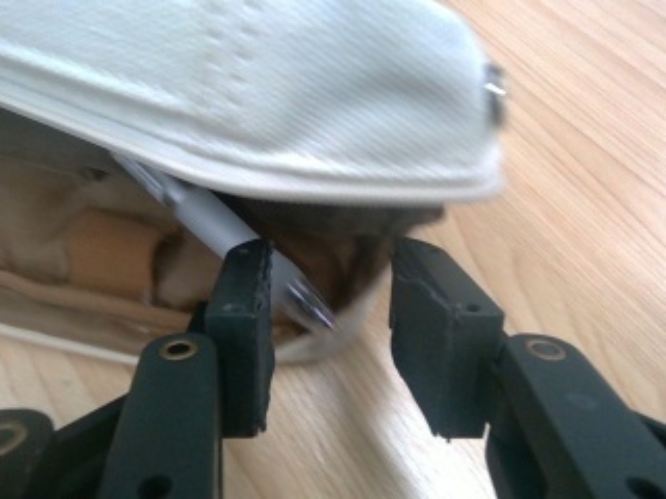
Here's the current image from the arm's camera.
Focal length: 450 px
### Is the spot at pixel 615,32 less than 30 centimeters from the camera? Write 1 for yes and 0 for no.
1

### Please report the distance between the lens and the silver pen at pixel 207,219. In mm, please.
about 93 millimeters

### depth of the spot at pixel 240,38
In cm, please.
about 6.6 centimeters

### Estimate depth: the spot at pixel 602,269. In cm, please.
about 14.7 centimeters

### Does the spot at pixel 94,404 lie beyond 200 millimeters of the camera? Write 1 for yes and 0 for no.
0

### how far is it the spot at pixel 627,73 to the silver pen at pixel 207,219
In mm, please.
about 180 millimeters

